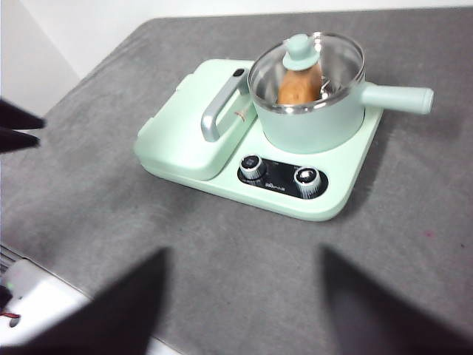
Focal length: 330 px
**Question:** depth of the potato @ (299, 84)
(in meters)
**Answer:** 0.453

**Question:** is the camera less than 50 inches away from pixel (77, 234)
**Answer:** yep

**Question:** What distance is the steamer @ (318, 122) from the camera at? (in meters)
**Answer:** 0.432

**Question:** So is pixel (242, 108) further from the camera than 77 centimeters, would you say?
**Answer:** nope

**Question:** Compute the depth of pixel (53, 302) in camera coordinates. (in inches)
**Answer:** 20.0

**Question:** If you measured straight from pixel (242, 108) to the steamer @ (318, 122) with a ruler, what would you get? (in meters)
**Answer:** 0.147

